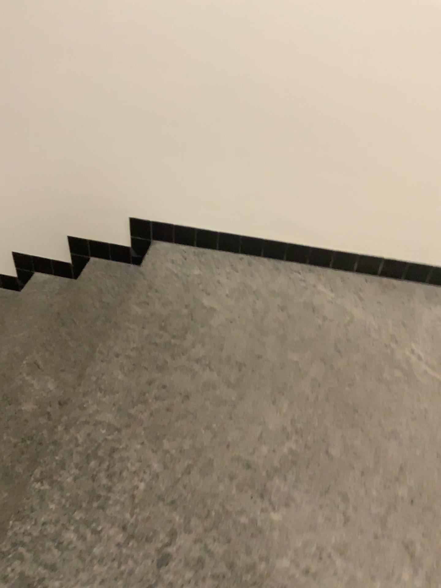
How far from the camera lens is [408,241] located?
76.7 inches

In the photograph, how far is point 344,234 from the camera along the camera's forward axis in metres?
1.98

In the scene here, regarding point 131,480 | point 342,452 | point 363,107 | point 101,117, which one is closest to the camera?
point 131,480

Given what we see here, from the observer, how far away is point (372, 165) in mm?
1774

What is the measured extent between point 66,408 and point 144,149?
1.00 meters

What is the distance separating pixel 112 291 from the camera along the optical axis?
7.02ft

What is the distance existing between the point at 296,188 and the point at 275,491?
3.61 ft

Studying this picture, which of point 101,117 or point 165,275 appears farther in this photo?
point 165,275

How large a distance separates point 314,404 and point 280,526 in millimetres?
413

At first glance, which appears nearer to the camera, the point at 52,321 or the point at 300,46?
the point at 300,46

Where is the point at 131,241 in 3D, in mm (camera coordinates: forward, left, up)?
(2197, 398, 209)

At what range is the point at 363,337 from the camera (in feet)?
5.91

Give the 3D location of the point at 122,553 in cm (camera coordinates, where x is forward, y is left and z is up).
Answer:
(119, 24, -65)

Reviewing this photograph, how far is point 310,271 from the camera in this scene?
6.79 ft

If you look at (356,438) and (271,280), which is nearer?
(356,438)

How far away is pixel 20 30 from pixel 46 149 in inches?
17.2

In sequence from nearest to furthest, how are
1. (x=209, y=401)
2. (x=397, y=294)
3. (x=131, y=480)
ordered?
(x=131, y=480), (x=209, y=401), (x=397, y=294)

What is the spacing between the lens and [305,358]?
171cm

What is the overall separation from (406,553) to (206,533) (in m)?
0.50

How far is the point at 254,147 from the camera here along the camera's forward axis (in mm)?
1813

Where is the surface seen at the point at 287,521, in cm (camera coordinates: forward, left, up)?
(127, -17, -60)

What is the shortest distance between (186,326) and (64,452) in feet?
1.98

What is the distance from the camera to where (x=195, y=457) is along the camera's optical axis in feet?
4.57
